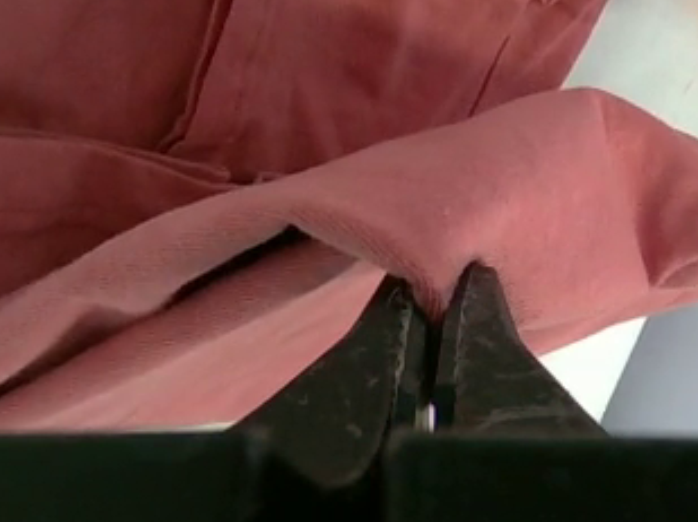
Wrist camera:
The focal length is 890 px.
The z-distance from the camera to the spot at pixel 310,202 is 5.7 inches.
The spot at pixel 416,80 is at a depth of 12.4 inches.
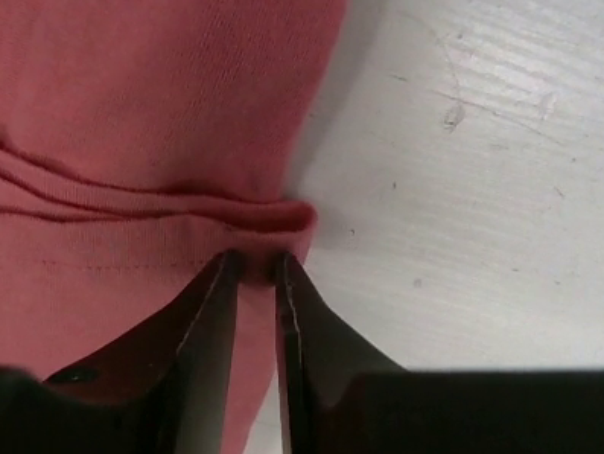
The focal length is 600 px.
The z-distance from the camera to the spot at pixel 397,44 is 4.8 inches.
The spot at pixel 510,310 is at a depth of 6.4 inches.
